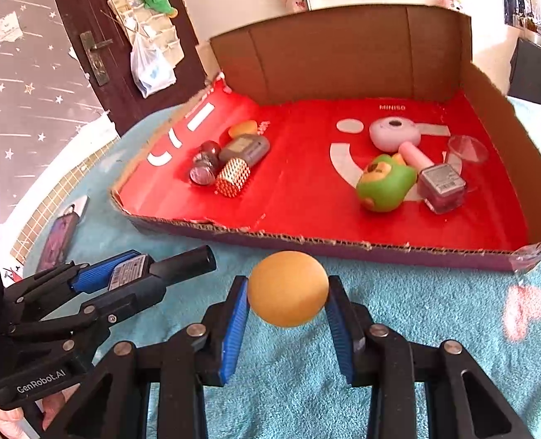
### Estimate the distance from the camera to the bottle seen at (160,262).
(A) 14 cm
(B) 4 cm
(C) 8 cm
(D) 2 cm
(A) 14 cm

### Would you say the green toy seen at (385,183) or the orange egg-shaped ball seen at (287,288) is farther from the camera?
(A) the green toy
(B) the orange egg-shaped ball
(A) the green toy

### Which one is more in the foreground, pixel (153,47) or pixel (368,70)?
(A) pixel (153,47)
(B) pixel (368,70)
(B) pixel (368,70)

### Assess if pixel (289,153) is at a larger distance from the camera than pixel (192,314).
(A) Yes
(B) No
(A) Yes

